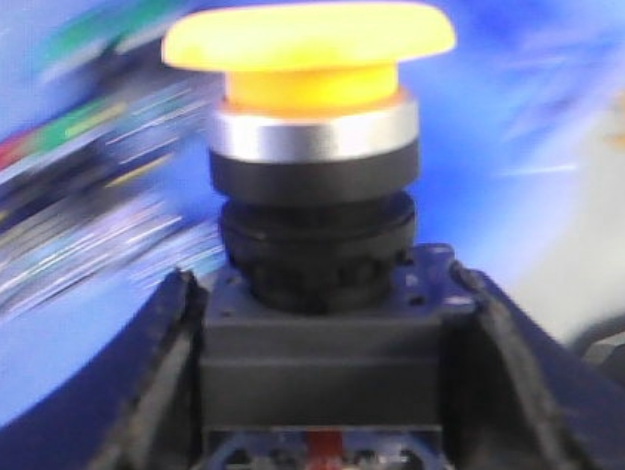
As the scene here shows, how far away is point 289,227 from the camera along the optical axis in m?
0.10

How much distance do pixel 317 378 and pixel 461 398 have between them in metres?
0.02

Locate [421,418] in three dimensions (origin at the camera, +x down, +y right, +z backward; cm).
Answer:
(2.5, 1.5, -10.2)

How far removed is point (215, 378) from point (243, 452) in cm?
1.2

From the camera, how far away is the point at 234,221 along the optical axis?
103 mm

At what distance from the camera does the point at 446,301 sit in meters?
0.10

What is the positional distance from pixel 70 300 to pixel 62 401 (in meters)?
0.31

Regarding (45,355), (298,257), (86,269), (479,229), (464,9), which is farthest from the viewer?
(45,355)

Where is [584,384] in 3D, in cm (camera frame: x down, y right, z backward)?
(1.6, 3.0, -8.3)

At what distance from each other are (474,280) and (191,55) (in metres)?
0.05

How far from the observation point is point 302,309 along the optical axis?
103mm

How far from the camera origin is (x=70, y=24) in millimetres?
350

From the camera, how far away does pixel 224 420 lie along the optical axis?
0.10m

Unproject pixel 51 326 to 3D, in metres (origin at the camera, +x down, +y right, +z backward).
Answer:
(0.045, -0.131, -0.375)

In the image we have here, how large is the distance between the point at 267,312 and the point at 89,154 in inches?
10.69

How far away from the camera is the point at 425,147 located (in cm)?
26.6

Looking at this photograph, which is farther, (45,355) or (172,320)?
(45,355)

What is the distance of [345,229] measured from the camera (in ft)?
0.32

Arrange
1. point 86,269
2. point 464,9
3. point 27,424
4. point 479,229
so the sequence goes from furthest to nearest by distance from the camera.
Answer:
point 86,269 → point 464,9 → point 479,229 → point 27,424

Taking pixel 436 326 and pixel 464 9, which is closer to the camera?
pixel 436 326

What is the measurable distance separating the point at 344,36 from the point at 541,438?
4.9 cm

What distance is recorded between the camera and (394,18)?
8.8cm

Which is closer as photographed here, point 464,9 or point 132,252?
point 464,9
